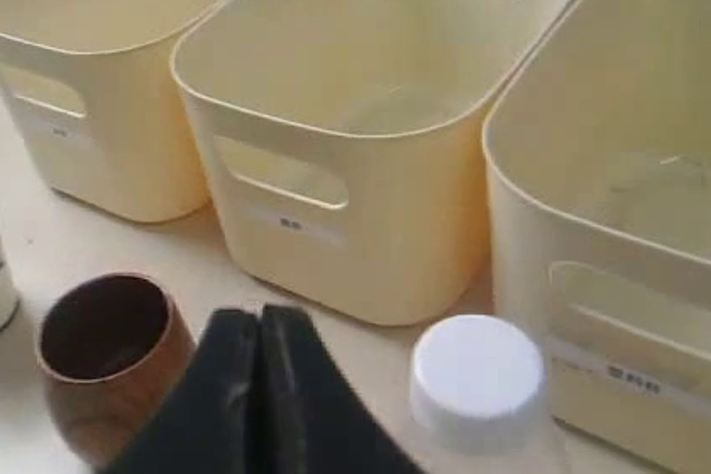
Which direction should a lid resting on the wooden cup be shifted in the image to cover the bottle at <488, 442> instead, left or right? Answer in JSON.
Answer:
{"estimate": "right"}
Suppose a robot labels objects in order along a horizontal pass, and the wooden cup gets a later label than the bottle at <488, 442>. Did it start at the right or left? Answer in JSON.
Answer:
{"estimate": "right"}
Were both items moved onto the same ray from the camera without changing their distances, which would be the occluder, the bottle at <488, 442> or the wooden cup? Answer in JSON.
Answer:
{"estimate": "the bottle"}
